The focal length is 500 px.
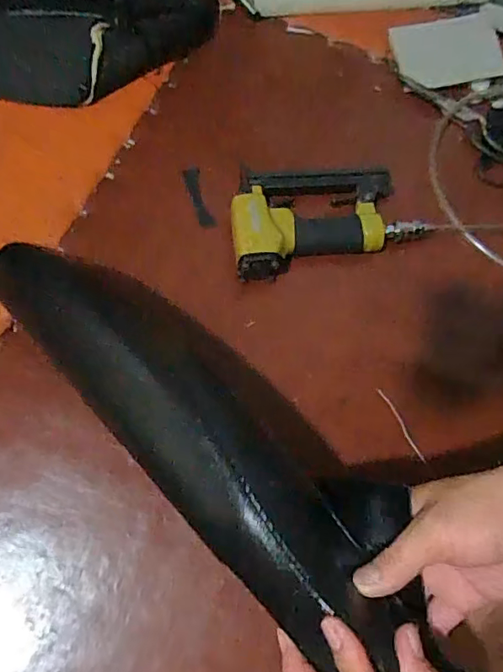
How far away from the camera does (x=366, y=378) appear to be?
0.540 m

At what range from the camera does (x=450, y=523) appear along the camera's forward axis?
29.5 centimetres

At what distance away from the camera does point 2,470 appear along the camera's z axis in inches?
18.32

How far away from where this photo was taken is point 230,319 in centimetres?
54.4

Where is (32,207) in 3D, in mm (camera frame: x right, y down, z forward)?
(-250, -145, 564)

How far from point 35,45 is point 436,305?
579mm

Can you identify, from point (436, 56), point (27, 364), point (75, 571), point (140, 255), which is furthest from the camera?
point (436, 56)

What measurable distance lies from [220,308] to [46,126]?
31.0 centimetres

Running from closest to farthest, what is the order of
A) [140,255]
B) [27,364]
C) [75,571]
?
1. [75,571]
2. [27,364]
3. [140,255]

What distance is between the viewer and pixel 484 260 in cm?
60.7

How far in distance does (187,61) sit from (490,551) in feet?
2.134

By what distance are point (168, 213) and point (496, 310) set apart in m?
0.398

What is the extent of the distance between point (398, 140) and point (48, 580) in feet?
2.163

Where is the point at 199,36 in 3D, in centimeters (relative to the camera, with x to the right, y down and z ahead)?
(-6.9, -38.6, 65.6)

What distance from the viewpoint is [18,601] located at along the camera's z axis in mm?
433

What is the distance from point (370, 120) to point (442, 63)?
12.1 centimetres

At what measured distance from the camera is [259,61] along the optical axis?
26.95 inches

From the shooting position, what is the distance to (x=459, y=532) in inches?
11.47

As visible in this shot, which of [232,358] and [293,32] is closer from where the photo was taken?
[232,358]

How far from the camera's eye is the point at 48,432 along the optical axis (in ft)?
1.585

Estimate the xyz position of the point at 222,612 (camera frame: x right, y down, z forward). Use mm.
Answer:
(-27, 248, 444)

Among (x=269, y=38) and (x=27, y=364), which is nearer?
(x=27, y=364)

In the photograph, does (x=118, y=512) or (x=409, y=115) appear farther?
(x=409, y=115)
